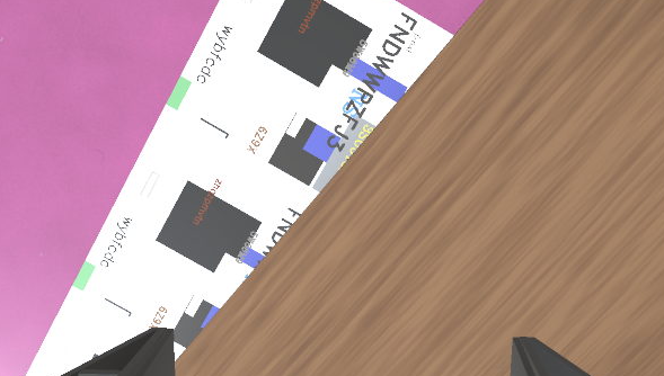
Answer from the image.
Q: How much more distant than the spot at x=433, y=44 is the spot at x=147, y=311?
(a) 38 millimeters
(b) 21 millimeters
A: a
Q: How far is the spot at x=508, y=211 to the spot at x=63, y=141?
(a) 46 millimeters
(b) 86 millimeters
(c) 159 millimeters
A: c
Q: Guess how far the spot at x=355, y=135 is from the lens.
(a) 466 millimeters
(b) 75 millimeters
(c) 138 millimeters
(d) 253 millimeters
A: d
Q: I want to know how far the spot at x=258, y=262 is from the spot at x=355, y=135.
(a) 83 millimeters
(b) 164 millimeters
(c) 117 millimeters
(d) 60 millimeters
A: d
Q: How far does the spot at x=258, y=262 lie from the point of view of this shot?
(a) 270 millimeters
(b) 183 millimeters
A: a
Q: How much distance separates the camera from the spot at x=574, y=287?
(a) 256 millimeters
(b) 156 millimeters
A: a
